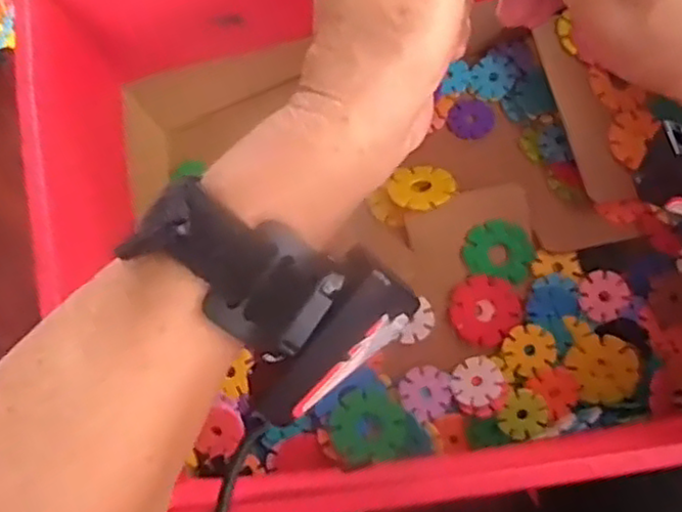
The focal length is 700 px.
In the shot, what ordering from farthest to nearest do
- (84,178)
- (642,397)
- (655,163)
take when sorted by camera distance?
(642,397), (84,178), (655,163)

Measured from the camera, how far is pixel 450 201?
0.443m

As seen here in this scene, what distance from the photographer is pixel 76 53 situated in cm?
36.7

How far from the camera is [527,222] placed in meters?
0.440

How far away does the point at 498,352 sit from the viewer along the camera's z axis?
433 millimetres

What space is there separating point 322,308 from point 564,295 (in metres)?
0.232

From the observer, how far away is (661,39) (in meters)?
0.215

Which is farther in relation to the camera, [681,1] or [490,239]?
[490,239]

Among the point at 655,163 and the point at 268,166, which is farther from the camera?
the point at 655,163

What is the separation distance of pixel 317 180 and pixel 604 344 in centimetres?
27.5

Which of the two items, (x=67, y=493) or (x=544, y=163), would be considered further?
(x=544, y=163)

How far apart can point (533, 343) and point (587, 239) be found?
7.6cm

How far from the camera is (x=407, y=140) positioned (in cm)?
23.4

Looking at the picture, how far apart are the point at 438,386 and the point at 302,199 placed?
24.6 centimetres

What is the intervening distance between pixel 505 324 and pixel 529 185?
3.68 inches

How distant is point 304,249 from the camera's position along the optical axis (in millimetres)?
220

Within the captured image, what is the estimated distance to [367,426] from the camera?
413 mm

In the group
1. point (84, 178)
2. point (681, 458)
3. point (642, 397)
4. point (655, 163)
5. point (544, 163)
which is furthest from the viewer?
point (544, 163)

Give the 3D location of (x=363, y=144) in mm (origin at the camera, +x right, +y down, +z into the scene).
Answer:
(8, -35, 215)

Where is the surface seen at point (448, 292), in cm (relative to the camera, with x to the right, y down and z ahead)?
(6.9, 2.2, 43.7)

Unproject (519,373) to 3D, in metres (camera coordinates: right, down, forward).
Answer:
(0.111, 0.071, 0.427)

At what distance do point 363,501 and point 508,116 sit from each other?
0.965 feet

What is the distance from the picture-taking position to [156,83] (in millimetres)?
465
